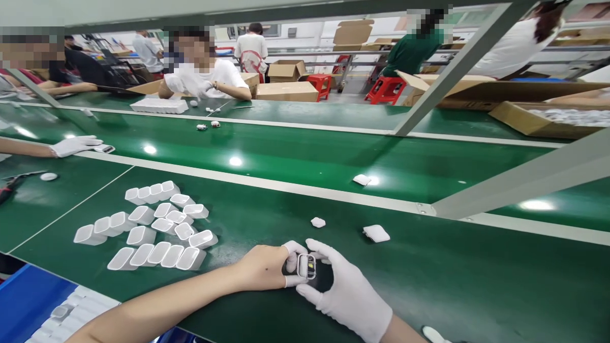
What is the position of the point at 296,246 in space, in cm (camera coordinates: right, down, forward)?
(-1.6, 17.1, 27.7)

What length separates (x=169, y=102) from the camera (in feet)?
2.486

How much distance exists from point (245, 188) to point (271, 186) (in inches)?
2.97

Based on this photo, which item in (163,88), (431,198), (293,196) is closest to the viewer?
(293,196)

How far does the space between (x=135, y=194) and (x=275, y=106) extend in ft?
2.794

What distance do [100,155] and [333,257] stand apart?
0.815 m

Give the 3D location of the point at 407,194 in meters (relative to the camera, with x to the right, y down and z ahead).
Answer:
(0.252, 0.080, 0.501)

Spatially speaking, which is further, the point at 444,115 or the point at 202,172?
the point at 444,115

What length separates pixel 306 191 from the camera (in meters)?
0.452

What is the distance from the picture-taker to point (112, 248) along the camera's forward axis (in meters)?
0.245

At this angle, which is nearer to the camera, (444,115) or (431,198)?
(431,198)

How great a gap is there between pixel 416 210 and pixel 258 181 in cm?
39.8

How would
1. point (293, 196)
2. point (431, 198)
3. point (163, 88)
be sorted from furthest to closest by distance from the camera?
point (163, 88), point (431, 198), point (293, 196)

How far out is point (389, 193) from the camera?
494 millimetres

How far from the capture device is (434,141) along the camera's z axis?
29.85 inches

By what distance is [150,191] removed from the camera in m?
0.317

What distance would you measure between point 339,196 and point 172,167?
51.9 cm

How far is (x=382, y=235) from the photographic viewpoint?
37.2 centimetres

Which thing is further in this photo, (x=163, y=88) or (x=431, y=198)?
(x=163, y=88)

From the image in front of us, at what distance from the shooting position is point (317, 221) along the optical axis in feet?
1.217

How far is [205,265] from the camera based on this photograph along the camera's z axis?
0.874ft

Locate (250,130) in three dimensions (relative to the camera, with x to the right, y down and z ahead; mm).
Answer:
(-287, -287, 821)

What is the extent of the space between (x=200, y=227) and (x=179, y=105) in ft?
2.926
